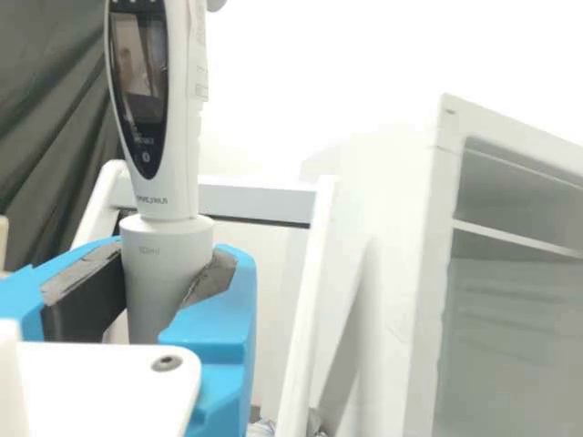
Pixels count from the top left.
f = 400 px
Which sits in front relative to the camera, the surface at (547, 413) or the surface at (281, 317)?
surface at (547, 413)

Guess how far the surface at (442, 96) is from the lens. I need it in m. Just the number.
0.390

I'd like the distance from the camera to the surface at (449, 418). I need it in m. Just the number.
0.658

From where this photo was taken, how far away is the surface at (452, 336), in m? Just the number.
0.699

